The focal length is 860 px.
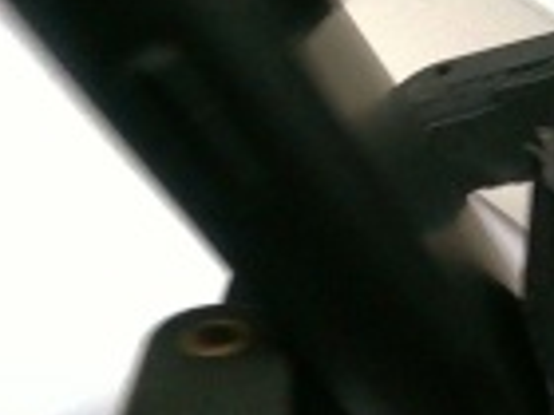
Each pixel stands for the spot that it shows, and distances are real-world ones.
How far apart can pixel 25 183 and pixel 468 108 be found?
0.21 m

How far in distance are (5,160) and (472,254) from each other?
10.17 inches

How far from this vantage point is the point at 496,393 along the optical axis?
0.08 m

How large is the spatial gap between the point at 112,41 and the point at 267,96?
0.040ft

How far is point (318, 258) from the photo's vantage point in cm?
7.3

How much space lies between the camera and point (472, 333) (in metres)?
0.08

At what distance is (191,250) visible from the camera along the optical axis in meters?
0.30

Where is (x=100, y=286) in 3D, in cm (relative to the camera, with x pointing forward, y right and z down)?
(28.3, -5.5, 2.5)

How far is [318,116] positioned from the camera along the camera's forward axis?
0.07 m

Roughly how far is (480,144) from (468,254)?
2.09 inches

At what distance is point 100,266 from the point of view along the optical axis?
28.9 cm

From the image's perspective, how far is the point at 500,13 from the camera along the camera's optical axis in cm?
31.7

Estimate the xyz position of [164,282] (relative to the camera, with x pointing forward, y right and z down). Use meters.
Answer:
(0.290, -0.036, 0.024)

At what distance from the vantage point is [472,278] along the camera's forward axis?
84 millimetres

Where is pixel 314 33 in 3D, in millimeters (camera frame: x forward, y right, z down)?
(72, 3, -15)

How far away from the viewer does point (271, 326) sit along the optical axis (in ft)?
0.26
